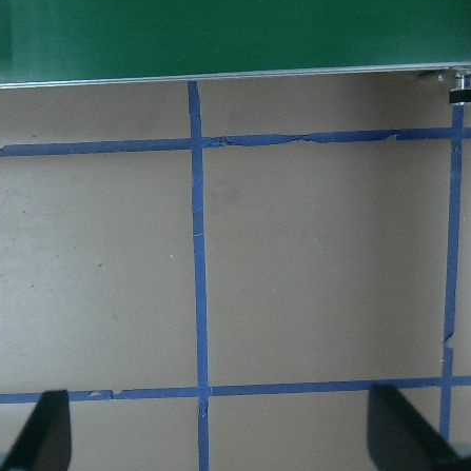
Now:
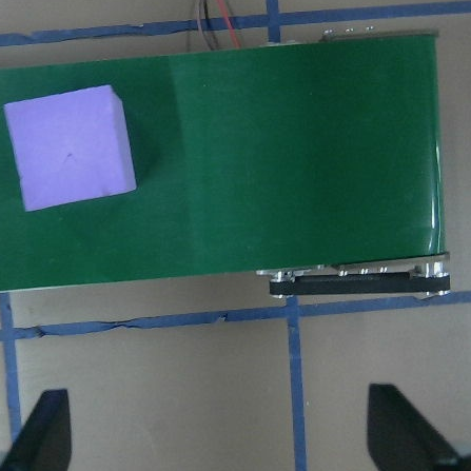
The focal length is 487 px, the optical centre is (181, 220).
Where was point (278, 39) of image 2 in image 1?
out of view
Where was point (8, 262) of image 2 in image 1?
[238, 46]
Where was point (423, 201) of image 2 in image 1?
out of view
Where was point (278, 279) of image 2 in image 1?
[461, 87]
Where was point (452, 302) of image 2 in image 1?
out of view
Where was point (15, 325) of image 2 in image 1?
[203, 134]
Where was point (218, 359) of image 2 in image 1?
[386, 175]
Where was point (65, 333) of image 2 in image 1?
[249, 144]
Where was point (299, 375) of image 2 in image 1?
[458, 193]
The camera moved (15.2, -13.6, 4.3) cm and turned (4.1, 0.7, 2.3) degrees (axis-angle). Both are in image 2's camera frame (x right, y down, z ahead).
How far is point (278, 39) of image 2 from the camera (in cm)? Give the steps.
Match in image 1: out of view, so can't triangulate
Depth ≈ 40.0 cm
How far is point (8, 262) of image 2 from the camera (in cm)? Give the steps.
Match in image 1: (238, 46)
Lens distortion: small
Corrected for the turn = (238, 46) rotated by (-4.1, -0.7, -2.3) degrees = (225, 83)
Disparity in x = 225 − 8 = 217 px
Pixels from centre = 225 − 181 = 44 px
Depth = (focal length × move right − pixels from centre × move ahead) ÷ disparity = (487 × 15.2 − 44 × 4.3) ÷ 217 = (7402.4 − 189.2) ÷ 217 = 7213.2 ÷ 217 = 33.2 cm
